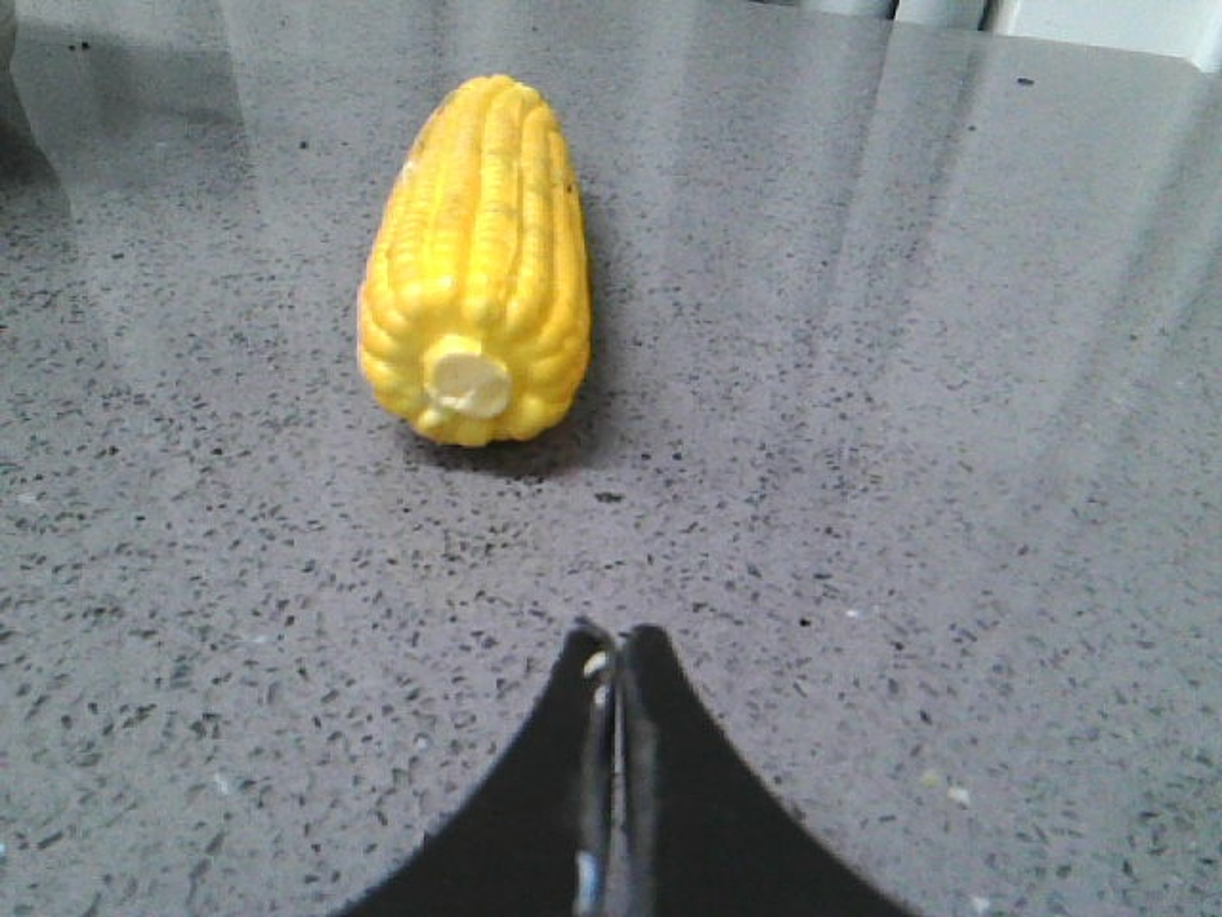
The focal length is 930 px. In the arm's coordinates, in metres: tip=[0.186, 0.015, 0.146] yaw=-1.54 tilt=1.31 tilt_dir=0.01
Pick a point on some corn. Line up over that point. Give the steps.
Corn: at (472, 352)
Where the gripper would land: (606, 865)
Offset right in the image ≈ -0.027 m
Offset up in the image ≈ 0.083 m
Image right, in the arm's axes = (cos(yaw), sin(yaw)) = (cos(-1.54), sin(-1.54)) = (0.031, -1.000)
Image up, in the arm's axes = (-sin(yaw), cos(yaw)) = (1.000, 0.031)
Move = offset right · image right + offset up · image up = -0.027 · (0.031, -1.000) + 0.083 · (1.000, 0.031) = (0.082, 0.030) m
Target = tip + move = (0.186, 0.015) + (0.082, 0.030) = (0.268, 0.045) m
Length of the move = √(0.082² + 0.030²) = 0.087 m
Already lined up (within 0.02 m)? 0.087 ≥ 0.02, so no
